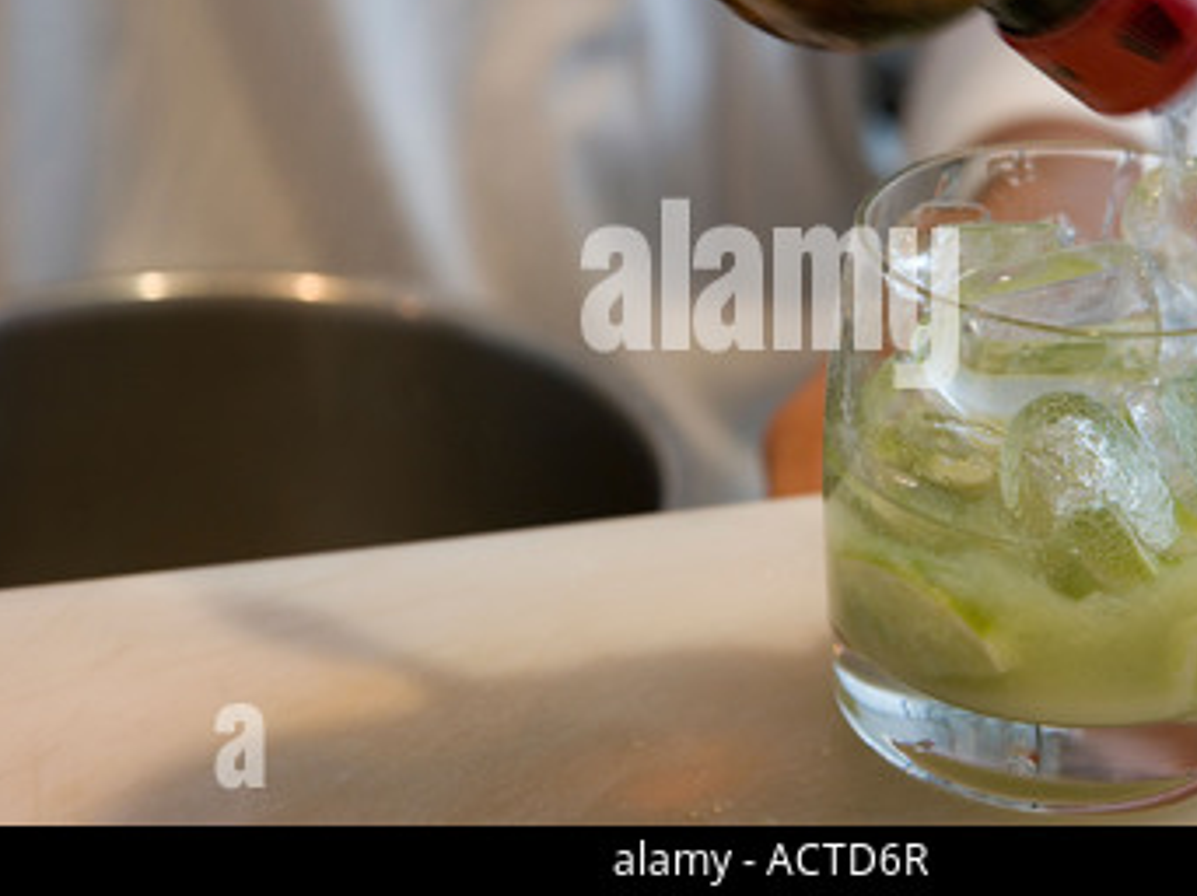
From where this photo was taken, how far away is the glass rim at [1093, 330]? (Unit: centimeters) about 52.5 cm
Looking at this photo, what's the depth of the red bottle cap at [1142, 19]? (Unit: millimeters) about 510 mm
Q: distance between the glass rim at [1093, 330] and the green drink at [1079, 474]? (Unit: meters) about 0.024 m
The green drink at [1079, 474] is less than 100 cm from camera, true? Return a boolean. true
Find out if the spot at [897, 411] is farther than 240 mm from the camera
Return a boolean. true
